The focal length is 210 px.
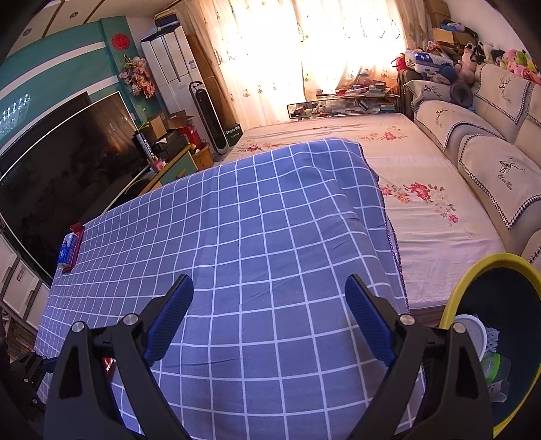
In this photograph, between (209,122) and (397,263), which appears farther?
(209,122)

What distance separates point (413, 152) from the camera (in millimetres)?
1106

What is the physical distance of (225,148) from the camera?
2.269 meters

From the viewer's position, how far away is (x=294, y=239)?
0.192 meters

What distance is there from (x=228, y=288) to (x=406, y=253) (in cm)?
74.7

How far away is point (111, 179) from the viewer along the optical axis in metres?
1.367

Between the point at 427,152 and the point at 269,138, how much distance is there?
138.1cm

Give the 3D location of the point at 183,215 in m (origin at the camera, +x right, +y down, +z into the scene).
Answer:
(-0.116, -0.009, 0.266)

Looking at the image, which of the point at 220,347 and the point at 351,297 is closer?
the point at 351,297

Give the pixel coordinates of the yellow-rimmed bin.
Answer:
[473,273]

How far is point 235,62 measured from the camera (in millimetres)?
1957

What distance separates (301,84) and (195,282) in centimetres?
255.7

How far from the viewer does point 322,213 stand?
0.203m

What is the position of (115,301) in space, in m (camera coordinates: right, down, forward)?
(-0.188, 0.098, 0.190)

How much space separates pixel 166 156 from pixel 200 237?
1.793 m

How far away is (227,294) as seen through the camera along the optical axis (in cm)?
16.9

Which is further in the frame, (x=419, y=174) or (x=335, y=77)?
(x=335, y=77)

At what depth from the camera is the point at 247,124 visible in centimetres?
253.2
